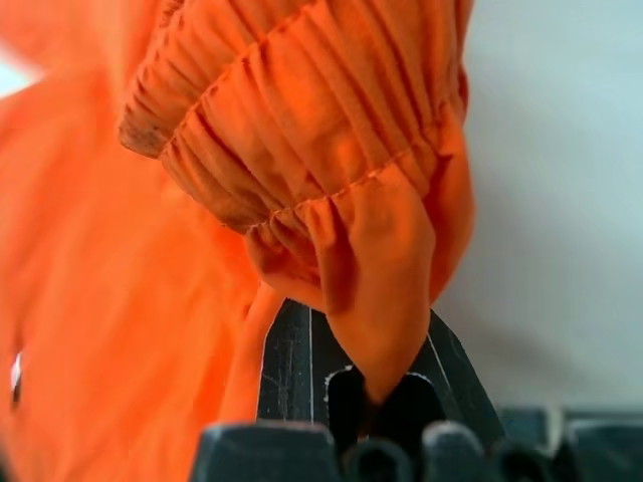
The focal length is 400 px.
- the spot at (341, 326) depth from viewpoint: 6.2 centimetres
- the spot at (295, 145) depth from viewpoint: 6.0 centimetres
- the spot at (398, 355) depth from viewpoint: 6.0 centimetres
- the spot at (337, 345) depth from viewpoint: 6.1 centimetres
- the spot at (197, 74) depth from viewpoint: 6.6 centimetres
